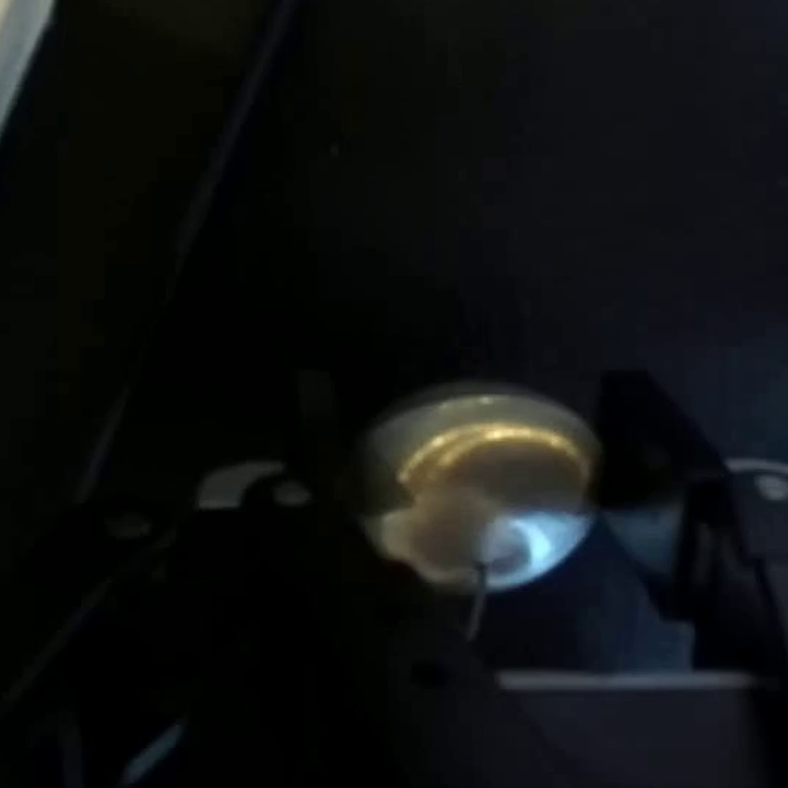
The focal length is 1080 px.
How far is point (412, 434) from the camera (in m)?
0.150
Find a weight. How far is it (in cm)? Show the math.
Location: (493, 495)
Edge pixels: (477, 384), (477, 593)
Span in pixels = 593 - 384 = 209 px
Real span ~ 3.1 cm
Distance = focal length * real span / span in pixels = 1080 * 3.1 / 209 = 16.0 cm
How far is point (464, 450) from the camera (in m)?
0.148
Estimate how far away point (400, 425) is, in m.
0.151
